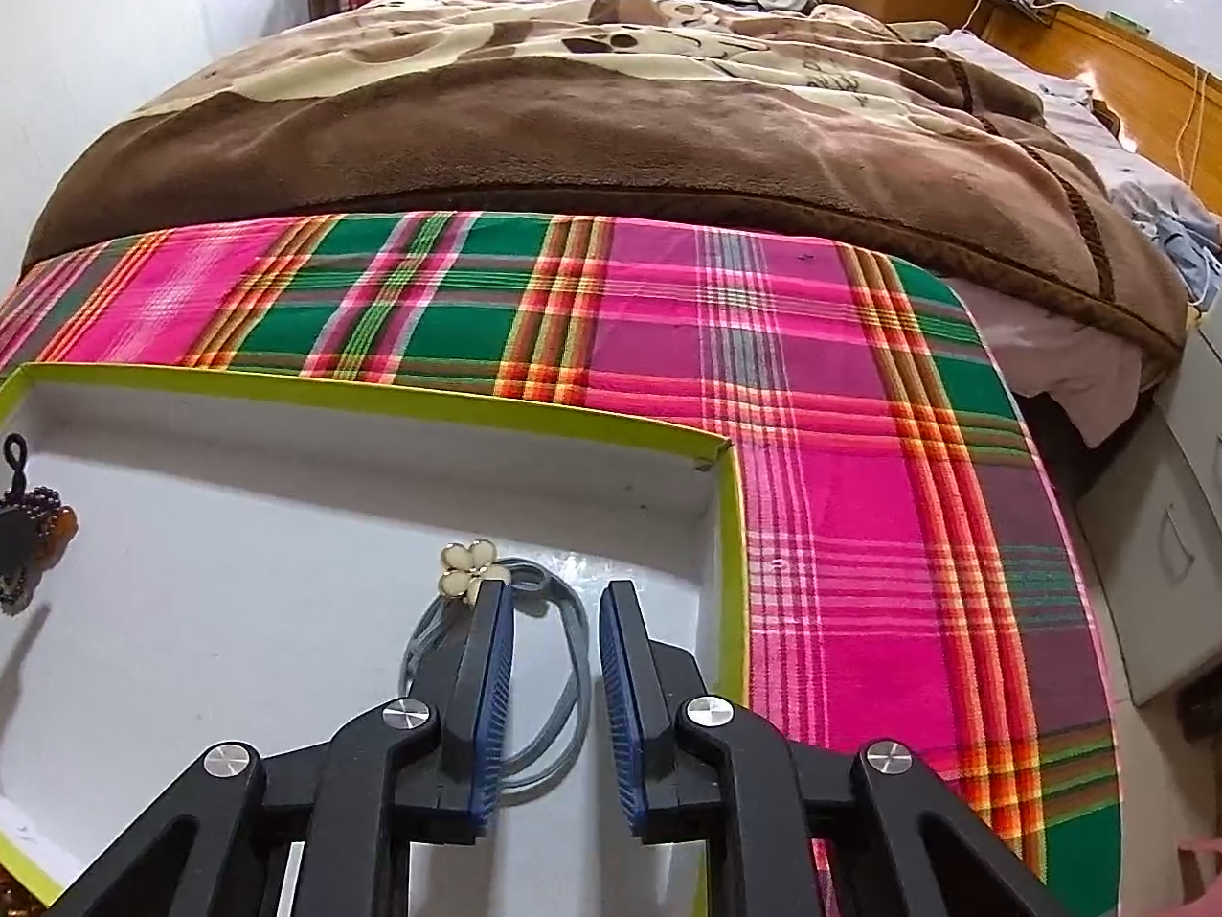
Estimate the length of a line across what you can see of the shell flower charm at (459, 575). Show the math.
Physical size ≈ 1.6 cm
Endpoints: (439, 588), (496, 553)
Size in pixels = √((496 − 439)² + (588 − 553)²) = 67 px
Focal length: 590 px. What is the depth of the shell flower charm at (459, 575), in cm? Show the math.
Depth = focal length × physical size / size in pixels = 590 × 1.6 / 67 = 14.1 cm
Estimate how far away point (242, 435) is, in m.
0.171
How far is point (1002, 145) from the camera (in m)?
0.569
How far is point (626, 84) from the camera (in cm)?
62.2
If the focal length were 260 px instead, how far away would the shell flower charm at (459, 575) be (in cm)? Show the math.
Depth = focal length × physical size / size in pixels = 260 × 1.6 / 67 = 6.2 cm
